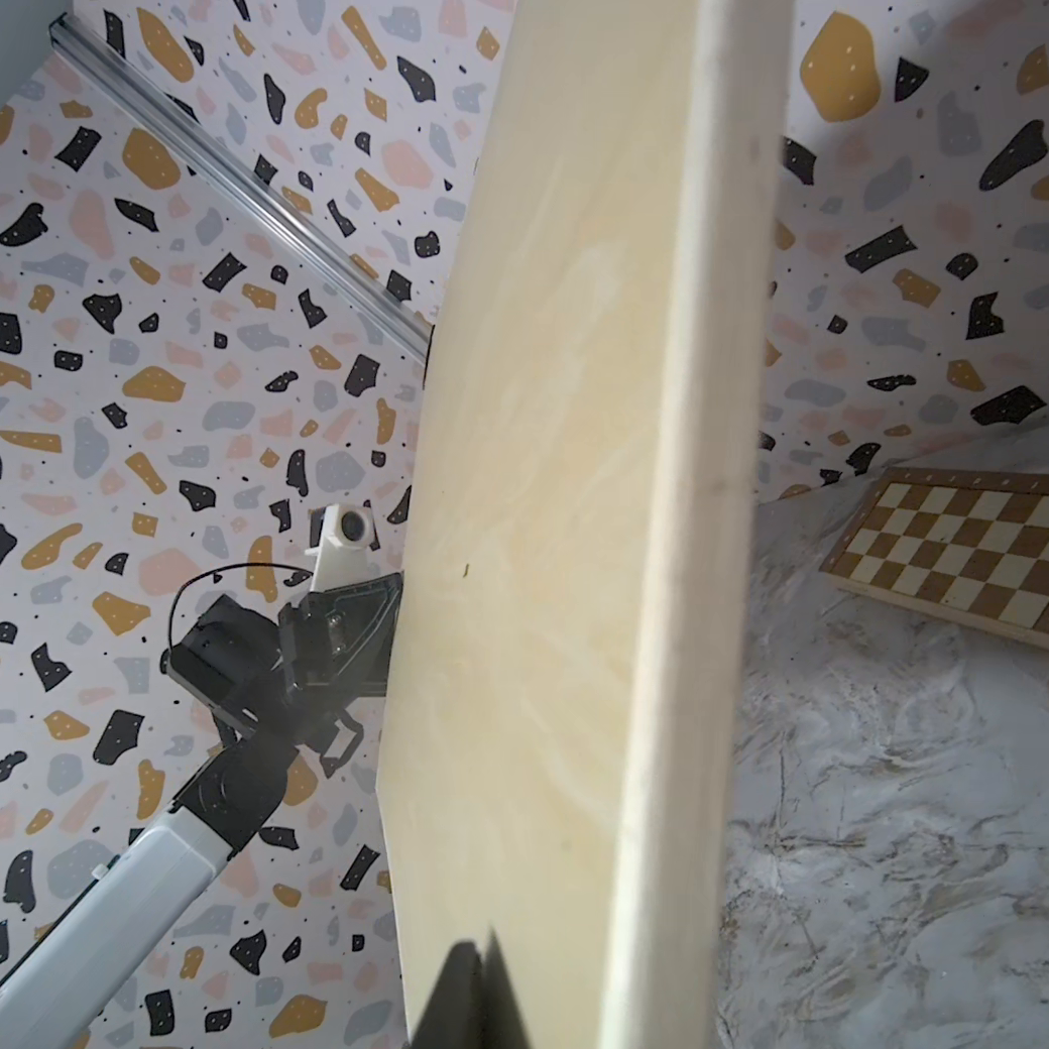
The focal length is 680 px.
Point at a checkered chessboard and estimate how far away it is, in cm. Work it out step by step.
Pixel: (984, 551)
Opposite edges: (950, 619), (992, 473)
Apparent size = sqrt((992 - 950)^2 + (619 - 473)^2) = 152 px
Physical size: about 12.8 cm
Distance from the camera = focal length * physical size / apparent size = 680 * 12.8 / 152 = 57.3 cm
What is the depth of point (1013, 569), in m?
0.50
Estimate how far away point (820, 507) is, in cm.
77.4
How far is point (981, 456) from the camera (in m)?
0.62
